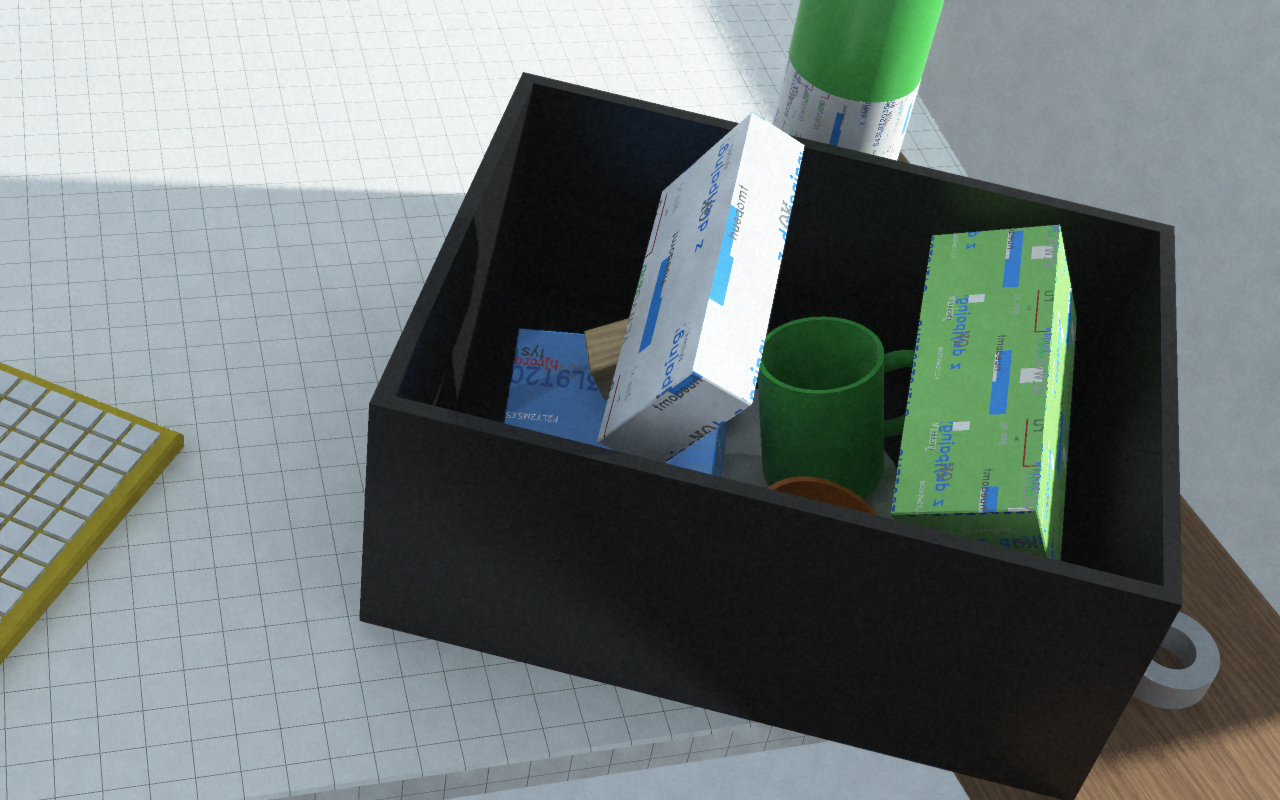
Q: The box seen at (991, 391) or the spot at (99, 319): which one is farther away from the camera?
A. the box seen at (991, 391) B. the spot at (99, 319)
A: B.
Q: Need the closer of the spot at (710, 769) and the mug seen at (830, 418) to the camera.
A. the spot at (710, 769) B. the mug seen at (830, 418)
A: B.
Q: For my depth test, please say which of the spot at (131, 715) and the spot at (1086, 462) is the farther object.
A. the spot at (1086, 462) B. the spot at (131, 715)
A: A.
